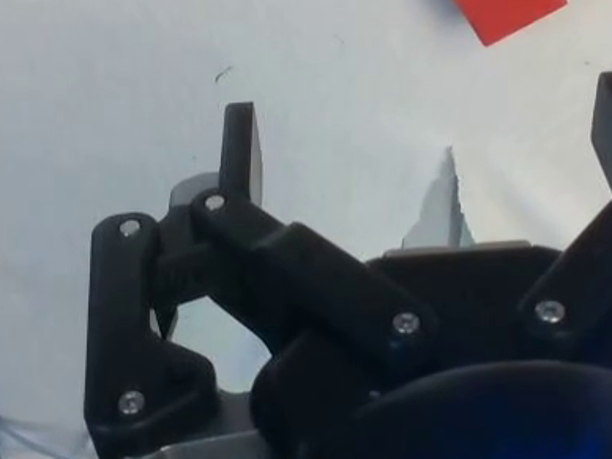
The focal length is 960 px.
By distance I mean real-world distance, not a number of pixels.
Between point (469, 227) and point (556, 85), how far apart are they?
4.50 inches

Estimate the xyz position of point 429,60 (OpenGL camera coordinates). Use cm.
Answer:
(7.6, 10.4, -59.1)

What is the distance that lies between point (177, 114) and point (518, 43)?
22.0cm

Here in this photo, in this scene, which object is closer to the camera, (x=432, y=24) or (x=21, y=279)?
(x=432, y=24)

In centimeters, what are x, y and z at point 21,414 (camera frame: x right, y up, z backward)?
(-24.4, -15.9, -82.6)

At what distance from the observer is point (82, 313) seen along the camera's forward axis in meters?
0.75

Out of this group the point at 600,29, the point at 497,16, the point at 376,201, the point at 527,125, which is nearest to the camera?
the point at 497,16

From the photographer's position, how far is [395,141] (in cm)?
62.9

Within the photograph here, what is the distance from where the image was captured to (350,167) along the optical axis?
645 millimetres

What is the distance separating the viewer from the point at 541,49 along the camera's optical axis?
58.2 cm

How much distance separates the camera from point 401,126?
62.2 centimetres

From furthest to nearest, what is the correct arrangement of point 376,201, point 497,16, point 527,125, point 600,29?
point 376,201
point 527,125
point 600,29
point 497,16

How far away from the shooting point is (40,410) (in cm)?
82.3

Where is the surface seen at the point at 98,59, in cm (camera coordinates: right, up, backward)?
(-13.0, 10.7, -60.6)

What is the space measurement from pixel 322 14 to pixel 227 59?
0.219 ft

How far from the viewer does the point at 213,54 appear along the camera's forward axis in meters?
0.60

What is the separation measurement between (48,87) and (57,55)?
25mm

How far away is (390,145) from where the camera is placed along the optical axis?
0.63 meters

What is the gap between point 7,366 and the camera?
0.79 meters

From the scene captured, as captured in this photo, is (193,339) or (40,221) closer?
(40,221)

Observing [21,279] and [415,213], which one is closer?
[415,213]

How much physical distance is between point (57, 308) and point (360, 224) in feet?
0.82

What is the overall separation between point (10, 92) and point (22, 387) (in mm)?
289
